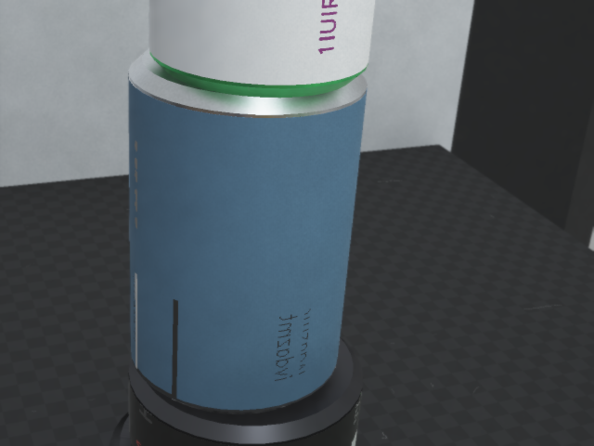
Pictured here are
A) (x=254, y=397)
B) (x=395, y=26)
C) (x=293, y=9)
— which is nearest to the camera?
(x=293, y=9)

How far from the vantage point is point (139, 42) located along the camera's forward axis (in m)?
0.608

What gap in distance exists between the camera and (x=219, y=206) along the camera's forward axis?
10.51 inches

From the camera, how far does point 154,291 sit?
29.0cm

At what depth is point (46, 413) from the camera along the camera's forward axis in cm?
40.7

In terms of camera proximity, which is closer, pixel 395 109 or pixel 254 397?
pixel 254 397

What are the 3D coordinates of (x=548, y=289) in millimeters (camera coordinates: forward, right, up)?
(541, 147, -39)

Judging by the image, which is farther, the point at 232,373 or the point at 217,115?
the point at 232,373

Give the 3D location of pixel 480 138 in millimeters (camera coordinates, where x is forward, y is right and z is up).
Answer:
(1803, 359, 164)

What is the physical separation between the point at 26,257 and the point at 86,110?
12.8cm

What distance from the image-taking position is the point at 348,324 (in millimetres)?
490

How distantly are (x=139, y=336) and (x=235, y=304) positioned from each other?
44 millimetres

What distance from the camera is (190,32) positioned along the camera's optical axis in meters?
0.249

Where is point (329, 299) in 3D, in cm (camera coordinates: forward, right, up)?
(29.8, 1.0, -2.5)

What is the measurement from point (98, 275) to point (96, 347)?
72 millimetres

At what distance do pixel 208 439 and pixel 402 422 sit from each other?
144 millimetres

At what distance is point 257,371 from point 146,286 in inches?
1.75

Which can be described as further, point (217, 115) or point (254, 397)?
point (254, 397)

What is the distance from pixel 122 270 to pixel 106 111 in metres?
0.143

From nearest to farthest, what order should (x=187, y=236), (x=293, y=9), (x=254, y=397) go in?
(x=293, y=9) → (x=187, y=236) → (x=254, y=397)

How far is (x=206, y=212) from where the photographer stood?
0.881 ft

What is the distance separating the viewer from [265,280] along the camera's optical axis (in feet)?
0.914

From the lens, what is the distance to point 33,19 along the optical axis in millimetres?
575
